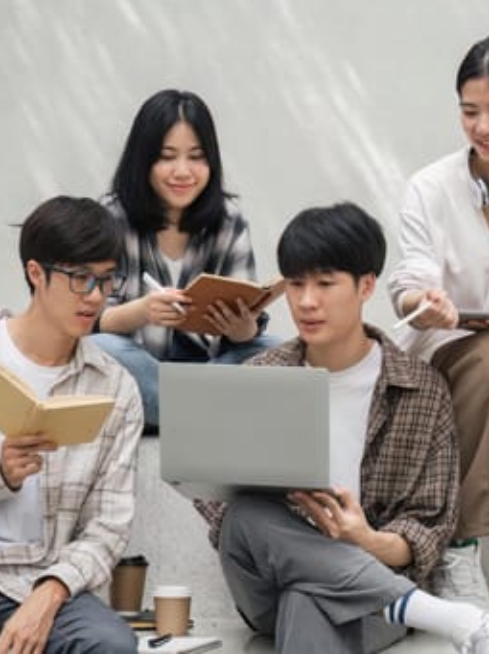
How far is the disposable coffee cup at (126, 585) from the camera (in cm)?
428.5
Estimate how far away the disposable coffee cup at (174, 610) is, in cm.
401.6
